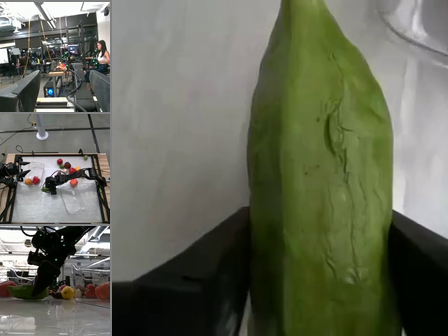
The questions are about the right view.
(1) What's the camera's distance to the green pod @ (321, 187)?
1) 13.6 inches
2) 3.1 inches
3) 28.6 inches
4) 6.5 inches
Solution: 2)
(2) vertical offset of the green pod @ (321, 187) from the tool axis in the tool frame?
1) down by 0.9 inches
2) up by 0.9 inches
Solution: 2)
